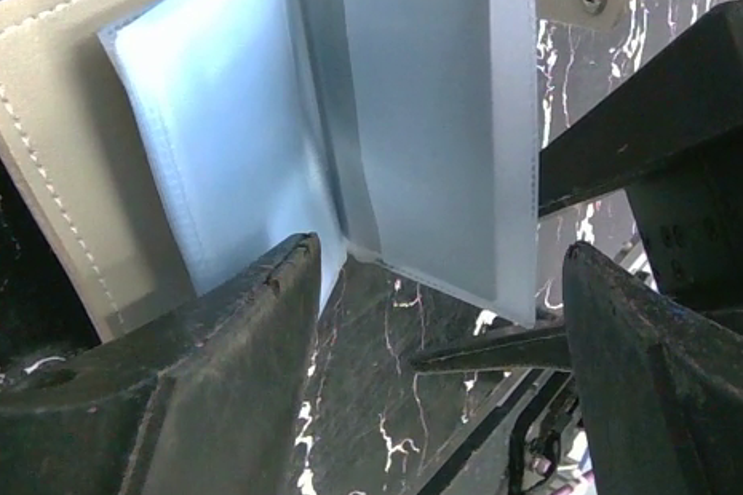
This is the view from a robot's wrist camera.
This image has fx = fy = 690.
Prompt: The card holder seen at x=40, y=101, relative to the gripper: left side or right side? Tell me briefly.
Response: left

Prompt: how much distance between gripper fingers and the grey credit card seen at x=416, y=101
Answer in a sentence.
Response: The fingertips are 3.3 cm from the grey credit card seen at x=416, y=101.

